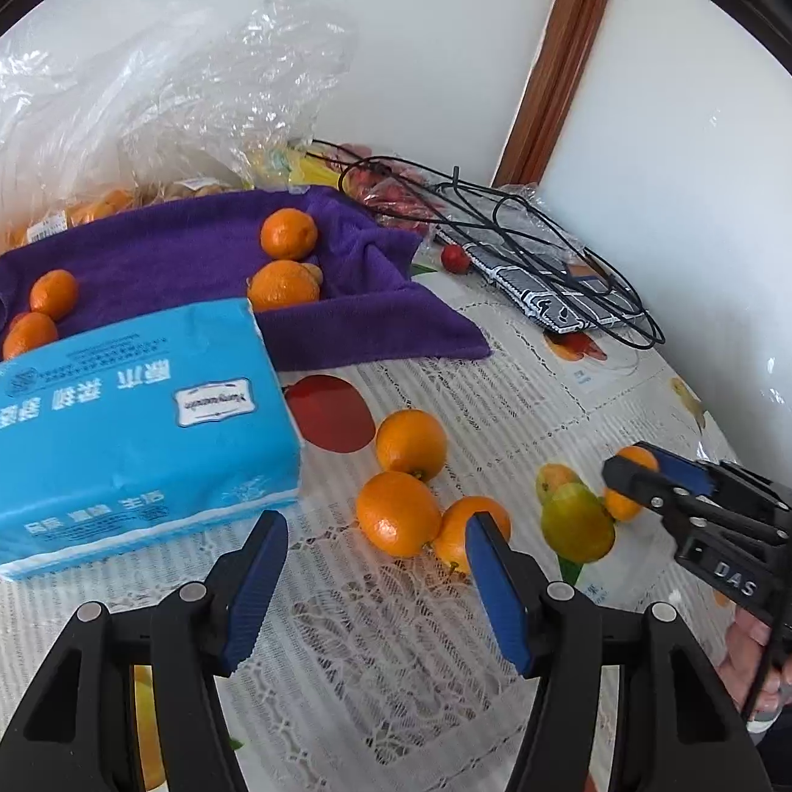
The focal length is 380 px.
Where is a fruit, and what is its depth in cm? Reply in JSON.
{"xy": [412, 443], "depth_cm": 16.3}
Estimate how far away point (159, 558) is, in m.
0.13
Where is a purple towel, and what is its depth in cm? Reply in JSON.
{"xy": [175, 254], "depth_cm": 25.8}
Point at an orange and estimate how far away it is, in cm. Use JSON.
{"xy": [399, 515], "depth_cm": 14.2}
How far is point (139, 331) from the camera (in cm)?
12.5
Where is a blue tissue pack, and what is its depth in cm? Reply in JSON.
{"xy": [152, 427], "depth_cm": 10.5}
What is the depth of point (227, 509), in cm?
13.2
